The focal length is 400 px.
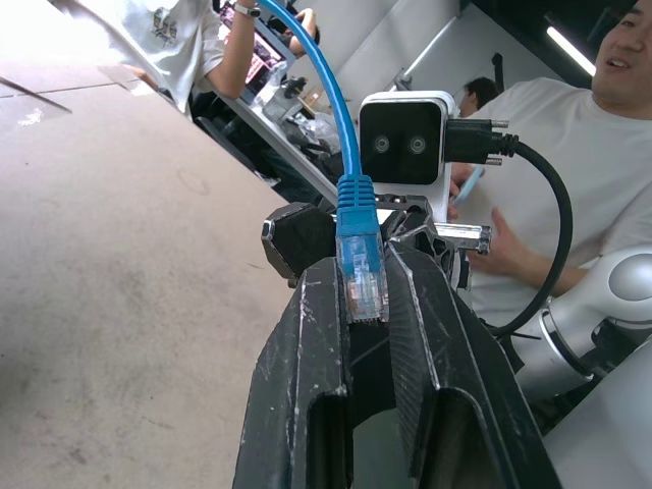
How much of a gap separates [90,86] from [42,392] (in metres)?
0.38

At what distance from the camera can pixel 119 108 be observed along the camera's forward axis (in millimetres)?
502

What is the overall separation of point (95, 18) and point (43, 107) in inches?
27.04

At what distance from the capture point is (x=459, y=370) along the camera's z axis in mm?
61

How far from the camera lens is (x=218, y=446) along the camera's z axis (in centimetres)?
25.3

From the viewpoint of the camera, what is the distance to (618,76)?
0.80 metres

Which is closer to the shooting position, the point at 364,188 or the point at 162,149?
the point at 364,188

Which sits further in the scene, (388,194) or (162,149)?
(162,149)

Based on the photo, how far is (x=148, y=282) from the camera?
12.47 inches

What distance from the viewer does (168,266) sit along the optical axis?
0.35 meters

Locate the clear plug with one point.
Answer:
(363, 275)

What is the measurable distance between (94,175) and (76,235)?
92mm

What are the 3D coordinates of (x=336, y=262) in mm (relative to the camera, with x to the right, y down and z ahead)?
(2, 4, 94)

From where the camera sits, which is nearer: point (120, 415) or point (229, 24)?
point (120, 415)

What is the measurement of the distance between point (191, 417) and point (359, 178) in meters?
0.21

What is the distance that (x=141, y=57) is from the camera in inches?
37.71

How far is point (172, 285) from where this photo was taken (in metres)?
0.34

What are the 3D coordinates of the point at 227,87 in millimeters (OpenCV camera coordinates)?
(-266, -430, 1090)
